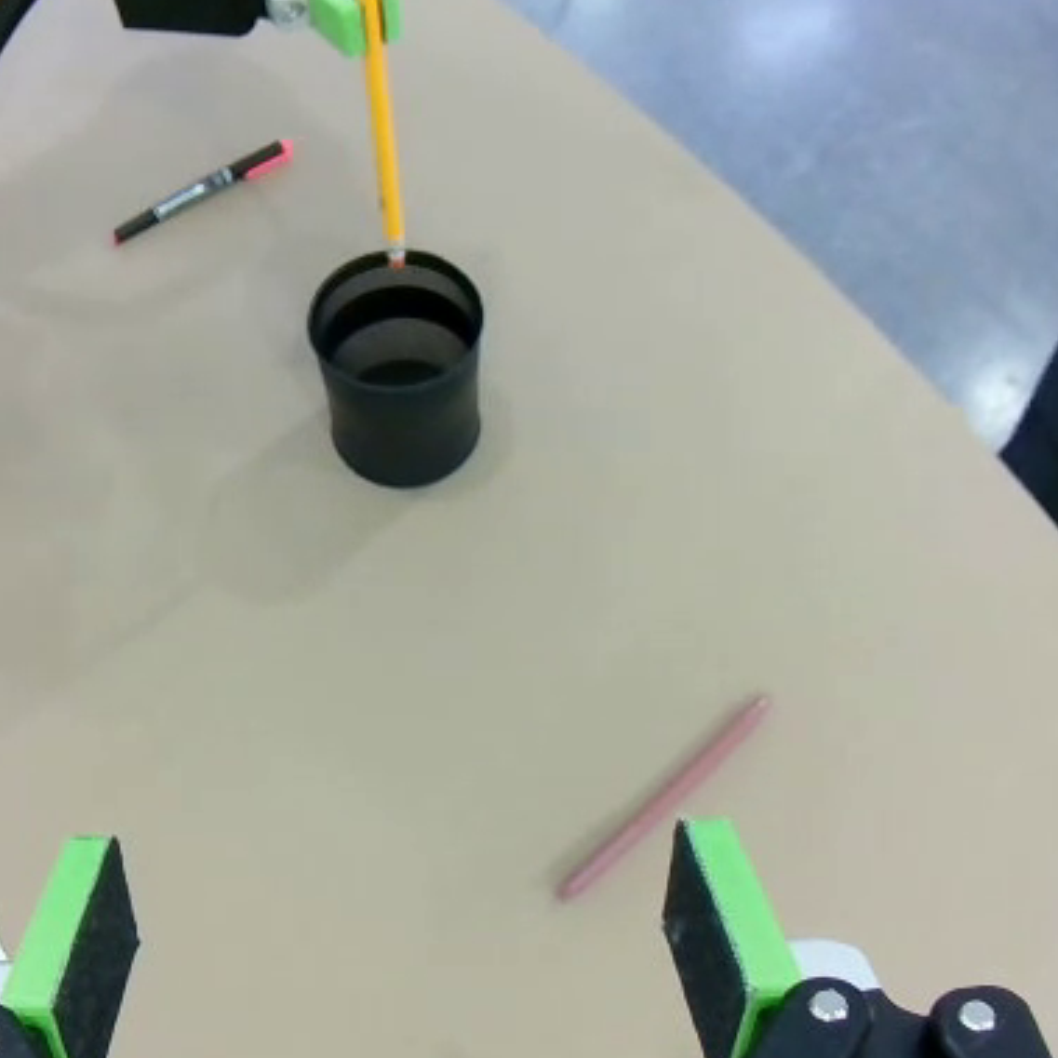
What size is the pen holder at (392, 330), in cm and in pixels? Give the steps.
Real size ≈ 11.3 cm
Edges: (395, 269), (395, 487)
Size in pixels = 487 - 269 = 218 px
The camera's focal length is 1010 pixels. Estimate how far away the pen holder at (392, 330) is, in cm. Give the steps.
Distance from the camera = focal length · real size / size in pixels = 1010 · 11.3 / 218 = 52.4 cm
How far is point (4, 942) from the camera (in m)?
0.459
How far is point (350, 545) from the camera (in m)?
0.527
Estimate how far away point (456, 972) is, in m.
0.440
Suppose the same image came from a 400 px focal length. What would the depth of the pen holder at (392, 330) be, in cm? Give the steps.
Distance from the camera = focal length · real size / size in pixels = 400 · 11.3 / 218 = 20.7 cm
